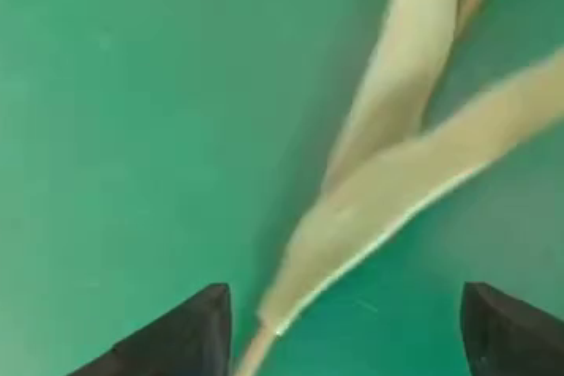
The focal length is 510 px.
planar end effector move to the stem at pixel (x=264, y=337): left by 0.8 in / down by 0.7 in
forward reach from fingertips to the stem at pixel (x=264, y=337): 0.7 in
